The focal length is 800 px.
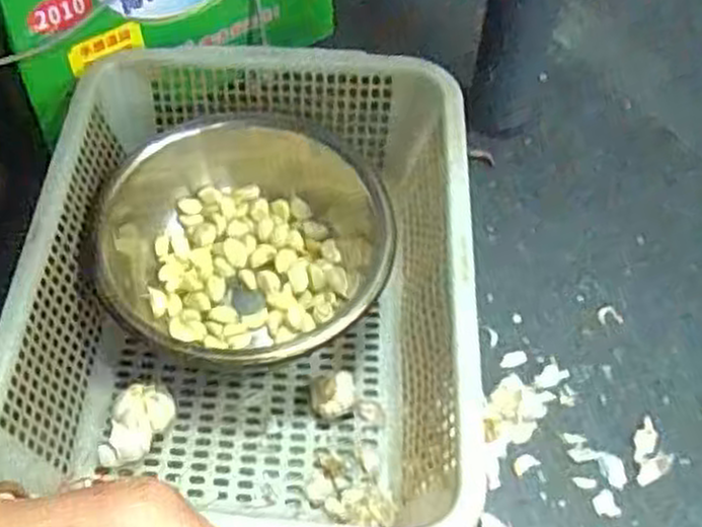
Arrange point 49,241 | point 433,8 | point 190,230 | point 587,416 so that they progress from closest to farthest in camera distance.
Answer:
point 49,241, point 587,416, point 190,230, point 433,8

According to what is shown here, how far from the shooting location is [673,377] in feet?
2.527

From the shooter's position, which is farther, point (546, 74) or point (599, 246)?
point (546, 74)

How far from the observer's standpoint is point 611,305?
81.8 cm

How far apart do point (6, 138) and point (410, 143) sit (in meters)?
0.416

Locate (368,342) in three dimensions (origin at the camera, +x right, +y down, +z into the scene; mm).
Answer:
(15, 74, 775)

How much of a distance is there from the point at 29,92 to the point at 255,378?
364mm

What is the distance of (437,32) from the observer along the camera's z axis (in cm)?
115.7

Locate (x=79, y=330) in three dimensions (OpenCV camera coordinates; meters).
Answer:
(-0.246, 0.061, 0.705)

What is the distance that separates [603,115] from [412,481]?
1.654 feet

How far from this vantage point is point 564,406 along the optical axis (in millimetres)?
747

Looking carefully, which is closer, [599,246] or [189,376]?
[189,376]

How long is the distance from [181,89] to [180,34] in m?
0.069

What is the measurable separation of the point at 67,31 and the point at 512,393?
539mm

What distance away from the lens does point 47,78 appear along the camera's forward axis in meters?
0.769

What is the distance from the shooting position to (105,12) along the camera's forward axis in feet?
2.492

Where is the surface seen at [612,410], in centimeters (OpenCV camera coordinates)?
(22.6, 12.9, 74.6)

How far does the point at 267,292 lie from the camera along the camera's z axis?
790mm

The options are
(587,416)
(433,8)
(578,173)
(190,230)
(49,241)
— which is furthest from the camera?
(433,8)

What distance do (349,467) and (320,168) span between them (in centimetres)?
36.2

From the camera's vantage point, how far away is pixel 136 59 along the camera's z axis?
0.781m

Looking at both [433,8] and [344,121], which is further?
[433,8]

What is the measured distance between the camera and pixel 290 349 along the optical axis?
0.657 meters
